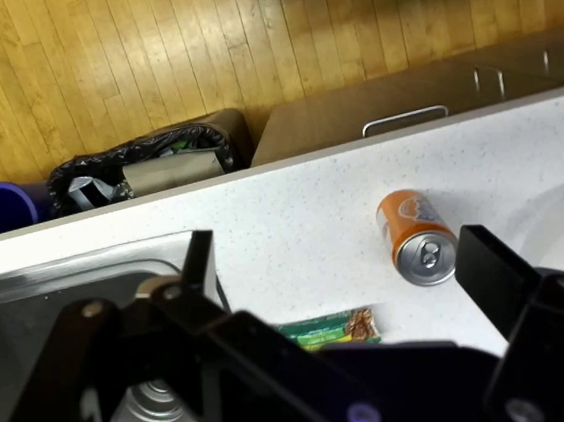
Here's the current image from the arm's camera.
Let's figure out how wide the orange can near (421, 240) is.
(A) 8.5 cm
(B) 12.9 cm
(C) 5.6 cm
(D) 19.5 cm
C
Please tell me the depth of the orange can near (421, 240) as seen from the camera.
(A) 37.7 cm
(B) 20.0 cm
A
